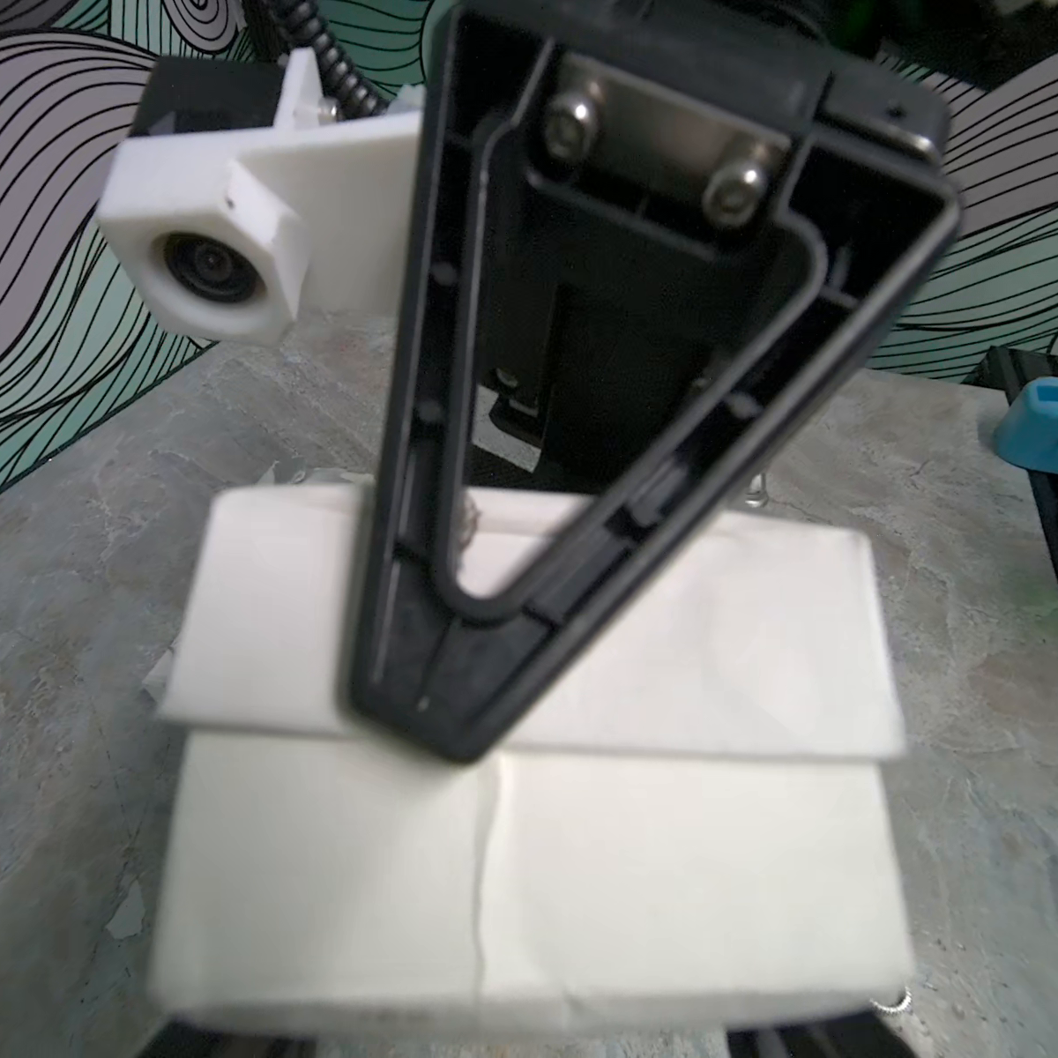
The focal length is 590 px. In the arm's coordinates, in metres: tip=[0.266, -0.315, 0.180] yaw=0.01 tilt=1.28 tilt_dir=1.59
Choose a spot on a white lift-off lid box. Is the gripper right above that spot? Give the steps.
White lift-off lid box: pixel (648, 872)
Spot straight below the gripper: (523, 875)
Gap right in the image ≈ 0.015 m
Gap up in the image ≈ -0.013 m
Image right, in the arm's axes = (cos(yaw), sin(yaw)) = (cos(0.01), sin(0.01)) = (1.000, 0.010)
Image up, in the arm's axes = (-sin(yaw), cos(yaw)) = (-0.010, 1.000)
Move = gap right × image right + gap up × image up = 0.015 × (1.000, 0.010) + (-0.013) × (-0.010, 1.000) = (0.015, -0.013) m
Target = tip + move = (0.266, -0.315) + (0.015, -0.013) = (0.281, -0.328) m
Distance to move = √(0.015² + (-0.013)²) = 0.01985 m
Lined up (within 0.02 m)? 0.01985 < 0.02, so yes
